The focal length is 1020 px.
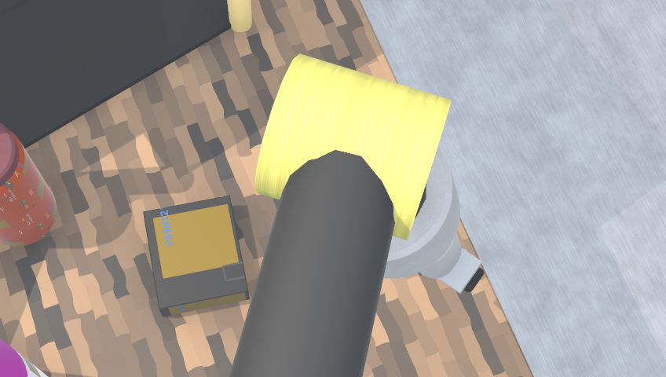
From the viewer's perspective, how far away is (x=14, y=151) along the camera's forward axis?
28.88 inches

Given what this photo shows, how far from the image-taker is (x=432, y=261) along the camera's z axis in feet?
1.776

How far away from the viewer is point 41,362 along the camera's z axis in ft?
2.678

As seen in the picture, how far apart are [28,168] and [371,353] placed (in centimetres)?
30.7

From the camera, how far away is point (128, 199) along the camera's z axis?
0.867 metres

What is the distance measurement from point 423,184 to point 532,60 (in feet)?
4.446

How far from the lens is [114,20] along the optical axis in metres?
0.920

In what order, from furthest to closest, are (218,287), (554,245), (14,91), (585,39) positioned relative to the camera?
(585,39), (554,245), (14,91), (218,287)

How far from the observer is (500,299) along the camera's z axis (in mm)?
1568

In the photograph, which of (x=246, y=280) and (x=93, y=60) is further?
(x=93, y=60)

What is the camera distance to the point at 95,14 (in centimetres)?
92.1

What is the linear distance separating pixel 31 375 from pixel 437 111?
16.22 inches

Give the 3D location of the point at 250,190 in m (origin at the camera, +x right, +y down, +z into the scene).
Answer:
(-0.071, 0.002, 0.875)

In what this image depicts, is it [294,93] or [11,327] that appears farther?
[11,327]

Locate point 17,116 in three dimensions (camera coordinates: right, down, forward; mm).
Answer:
(-273, -62, 883)

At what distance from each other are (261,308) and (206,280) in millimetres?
442

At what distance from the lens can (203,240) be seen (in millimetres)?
829
